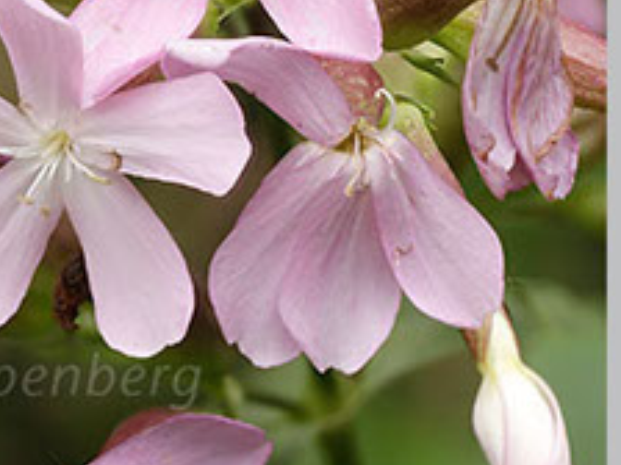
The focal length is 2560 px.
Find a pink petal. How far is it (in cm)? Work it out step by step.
Position in the image: (339, 272)
Edges: (331, 150), (342, 372)
Span in pixels = √((342 − 331)² + (372 − 150)²) = 222 px
Actual span ≈ 1.2 cm
Depth = focal length × actual span / span in pixels = 2560 × 1.2 / 222 = 13.8 cm
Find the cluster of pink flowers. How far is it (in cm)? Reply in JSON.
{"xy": [151, 17], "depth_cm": 14.5}
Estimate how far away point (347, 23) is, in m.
0.141
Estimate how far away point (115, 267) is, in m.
0.144
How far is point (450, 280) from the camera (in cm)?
14.3
